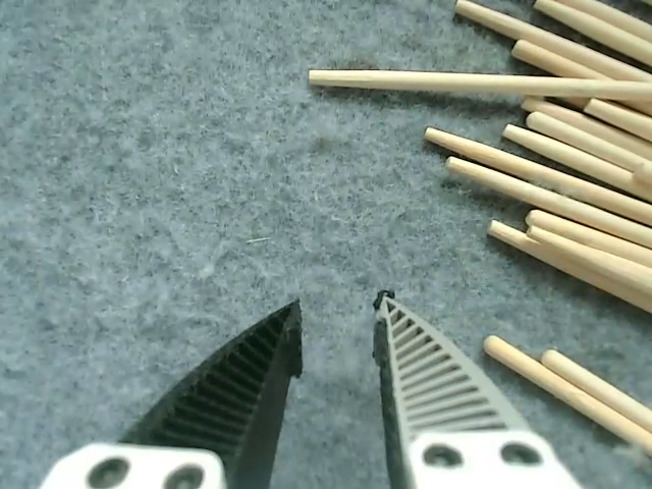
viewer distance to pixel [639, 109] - 0.142 m.
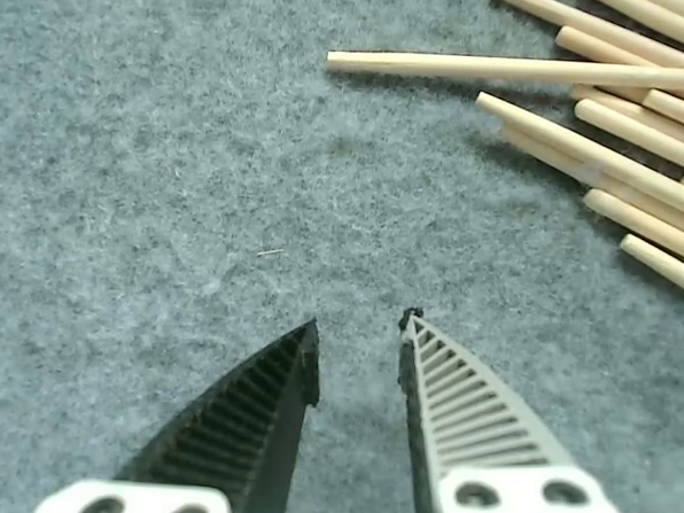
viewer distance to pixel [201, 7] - 0.161 m.
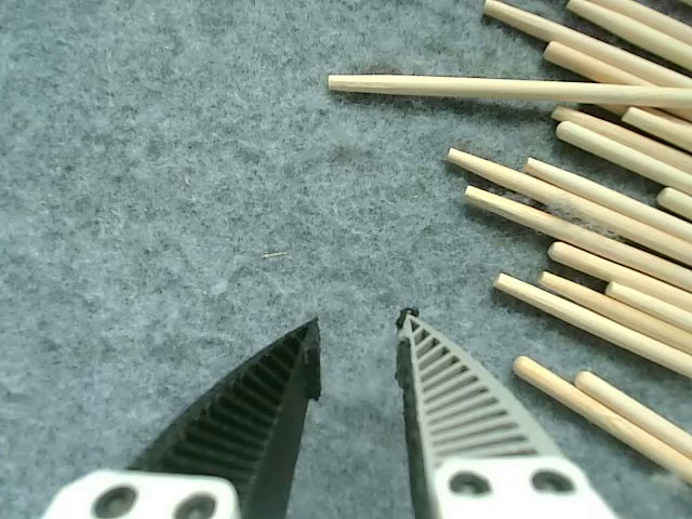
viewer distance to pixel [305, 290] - 0.144 m.
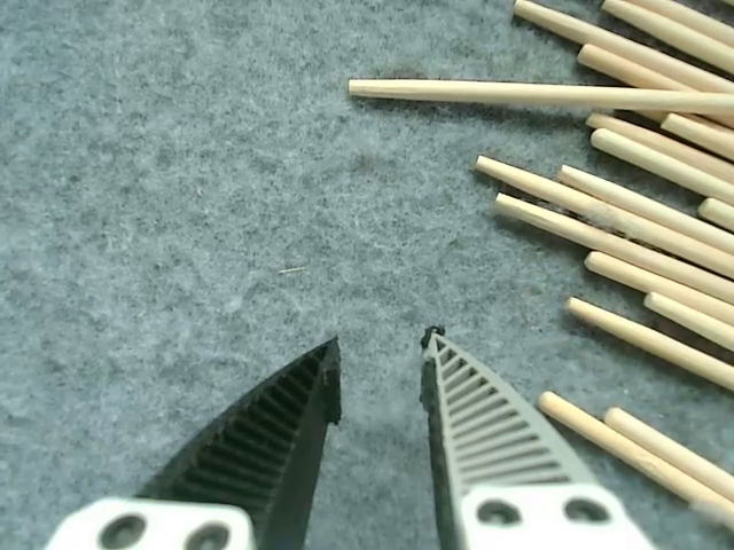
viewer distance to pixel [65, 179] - 0.155 m.
